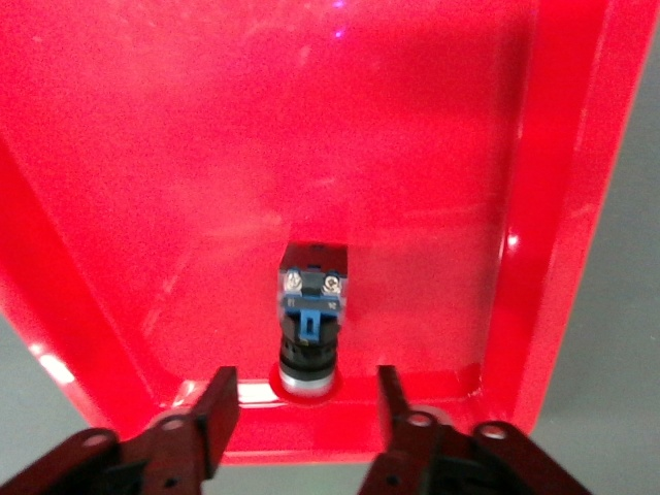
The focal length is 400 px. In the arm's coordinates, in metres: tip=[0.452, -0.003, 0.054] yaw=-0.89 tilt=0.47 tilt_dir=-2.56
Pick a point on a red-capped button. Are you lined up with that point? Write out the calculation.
Red-capped button: at (309, 325)
Where the gripper would land: (311, 371)
Offset right in the picture ≈ 0.000 m
Offset up in the picture ≈ 0.024 m
Picture right, in the arm's axes = (cos(yaw), sin(yaw)) = (cos(-0.89), sin(-0.89)) = (0.629, -0.777)
Picture up, in the arm's axes = (-sin(yaw), cos(yaw)) = (0.777, 0.629)
Move = offset right × picture right + offset up × picture up = 0.000 × (0.629, -0.777) + 0.024 × (0.777, 0.629) = (0.019, 0.015) m
New position = tip + move = (0.452, -0.003) + (0.019, 0.015) = (0.471, 0.012) m
Distance to move = √(0.019² + 0.015²) = 0.024 m
Lined up (within 0.02 m)? 0.024 ≥ 0.02, so no
